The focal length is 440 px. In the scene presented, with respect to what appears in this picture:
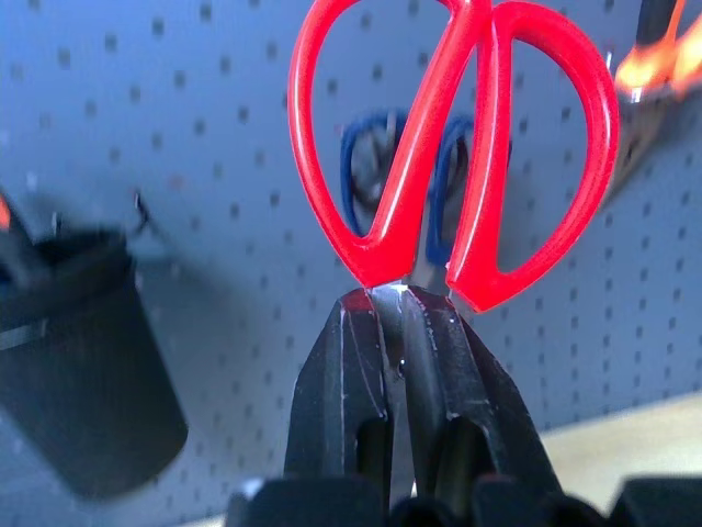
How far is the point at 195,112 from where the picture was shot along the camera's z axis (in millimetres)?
218

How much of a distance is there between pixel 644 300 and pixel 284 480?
315 mm

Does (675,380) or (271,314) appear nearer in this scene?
(271,314)

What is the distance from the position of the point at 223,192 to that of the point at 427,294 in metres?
0.173

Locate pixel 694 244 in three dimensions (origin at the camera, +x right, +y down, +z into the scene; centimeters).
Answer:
(22.2, -1.4, 27.3)

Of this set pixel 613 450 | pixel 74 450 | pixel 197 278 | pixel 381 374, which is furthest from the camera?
pixel 613 450

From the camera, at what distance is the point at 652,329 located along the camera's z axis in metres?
0.299

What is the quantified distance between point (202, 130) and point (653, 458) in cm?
36.4

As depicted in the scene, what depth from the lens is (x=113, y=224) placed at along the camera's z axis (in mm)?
239

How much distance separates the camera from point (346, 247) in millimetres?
99

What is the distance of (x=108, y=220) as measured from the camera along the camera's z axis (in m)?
0.238

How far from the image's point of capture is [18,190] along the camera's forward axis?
0.228 meters

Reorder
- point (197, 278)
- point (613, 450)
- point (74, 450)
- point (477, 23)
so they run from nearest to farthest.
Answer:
1. point (477, 23)
2. point (74, 450)
3. point (197, 278)
4. point (613, 450)

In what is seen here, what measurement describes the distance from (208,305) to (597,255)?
24.6 cm

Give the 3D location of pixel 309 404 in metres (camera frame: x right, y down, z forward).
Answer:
(-0.006, 0.022, 0.069)

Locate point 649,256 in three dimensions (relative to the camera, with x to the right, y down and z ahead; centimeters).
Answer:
(19.3, -0.6, 27.4)

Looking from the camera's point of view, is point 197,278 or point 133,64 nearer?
point 133,64

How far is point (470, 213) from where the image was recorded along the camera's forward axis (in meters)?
0.102

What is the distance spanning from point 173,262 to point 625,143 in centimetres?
26.3

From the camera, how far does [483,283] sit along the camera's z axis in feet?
0.338

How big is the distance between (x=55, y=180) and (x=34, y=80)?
49mm

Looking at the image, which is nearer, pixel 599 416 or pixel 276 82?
pixel 276 82

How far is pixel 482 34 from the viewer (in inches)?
4.12
